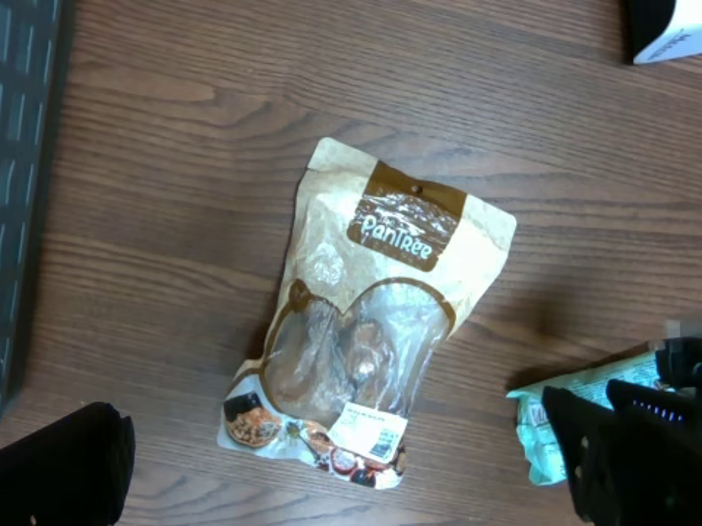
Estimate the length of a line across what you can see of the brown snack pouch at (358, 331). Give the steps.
True span ≈ 21.4 cm
Opposite edges: (306, 462), (419, 181)
Span in pixels = √((419 − 306)² + (462 − 181)²) = 303 px
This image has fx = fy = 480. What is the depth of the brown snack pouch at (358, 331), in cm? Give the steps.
Distance = focal length × true span ÷ span in pixels = 480 × 21.4 ÷ 303 = 33.9 cm
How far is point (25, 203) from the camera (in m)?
0.285
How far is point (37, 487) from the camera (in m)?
0.070
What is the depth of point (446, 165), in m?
0.349
